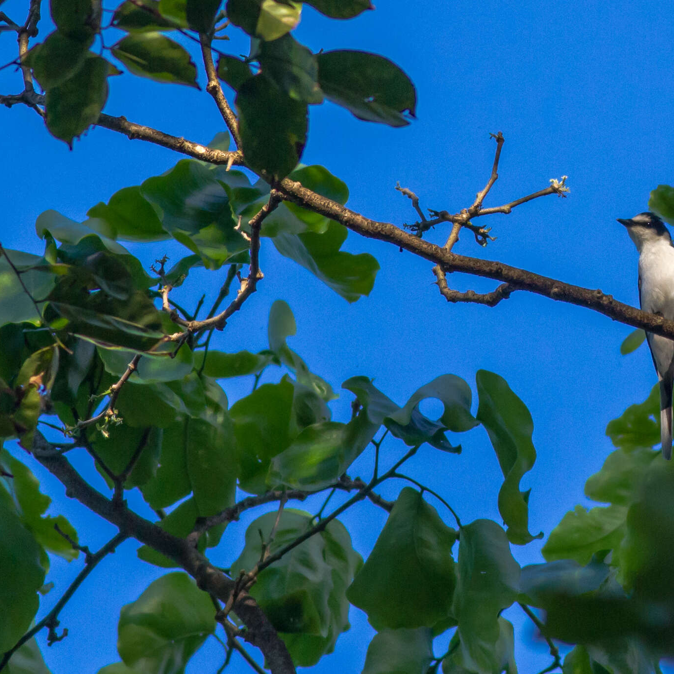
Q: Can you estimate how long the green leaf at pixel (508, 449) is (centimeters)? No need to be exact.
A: My estimate is 13 cm.
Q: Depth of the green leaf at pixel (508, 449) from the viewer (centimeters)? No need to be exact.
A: 77 cm or so.
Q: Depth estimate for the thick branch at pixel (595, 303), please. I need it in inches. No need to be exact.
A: The thick branch at pixel (595, 303) sits about 30 in away.
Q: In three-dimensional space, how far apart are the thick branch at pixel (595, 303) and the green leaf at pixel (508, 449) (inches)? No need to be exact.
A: Roughly 5 in.
